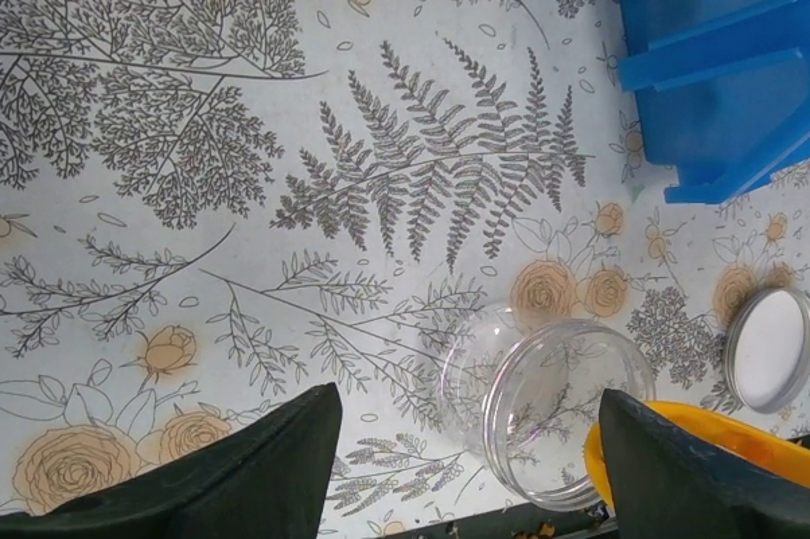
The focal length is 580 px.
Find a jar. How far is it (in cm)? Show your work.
Pixel: (529, 370)
Opposite edges: (495, 475), (576, 319)
Span in pixels = √((576 - 495)² + (475 - 319)²) = 176 px
True span ≈ 9.2 cm
Depth = focal length · true span / span in pixels = 580 · 9.2 / 176 = 30.3 cm
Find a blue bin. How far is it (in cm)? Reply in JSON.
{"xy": [735, 70], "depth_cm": 23.1}
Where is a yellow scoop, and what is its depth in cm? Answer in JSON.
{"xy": [767, 450], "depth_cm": 23.3}
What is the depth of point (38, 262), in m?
0.20
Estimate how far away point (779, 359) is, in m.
0.40
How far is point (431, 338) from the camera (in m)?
0.27
